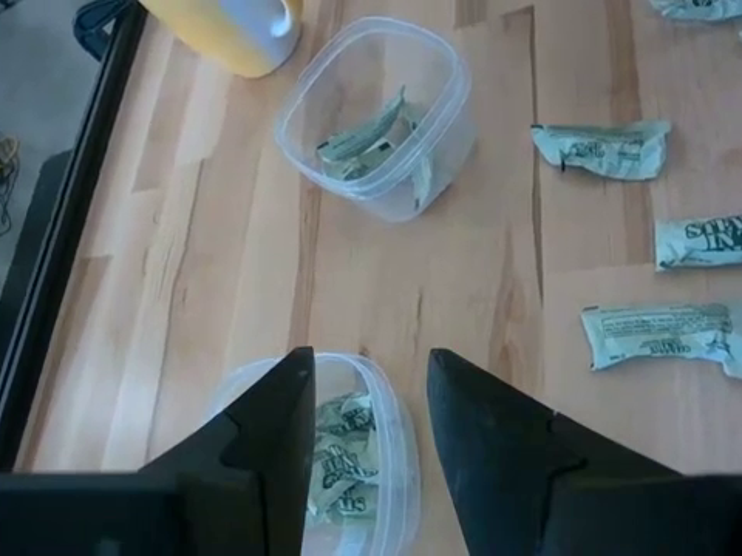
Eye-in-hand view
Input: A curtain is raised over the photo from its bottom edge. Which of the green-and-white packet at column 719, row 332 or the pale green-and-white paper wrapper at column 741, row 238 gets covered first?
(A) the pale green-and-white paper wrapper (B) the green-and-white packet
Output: B
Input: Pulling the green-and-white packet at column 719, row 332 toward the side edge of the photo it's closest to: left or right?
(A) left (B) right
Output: B
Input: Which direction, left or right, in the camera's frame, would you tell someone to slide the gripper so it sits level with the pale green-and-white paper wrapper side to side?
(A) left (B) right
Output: B
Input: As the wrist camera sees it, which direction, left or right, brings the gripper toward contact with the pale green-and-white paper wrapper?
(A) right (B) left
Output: A
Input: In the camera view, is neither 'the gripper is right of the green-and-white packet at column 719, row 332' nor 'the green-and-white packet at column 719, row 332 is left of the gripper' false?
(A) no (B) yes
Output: A
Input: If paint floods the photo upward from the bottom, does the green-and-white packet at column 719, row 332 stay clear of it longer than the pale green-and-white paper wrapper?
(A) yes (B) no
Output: B
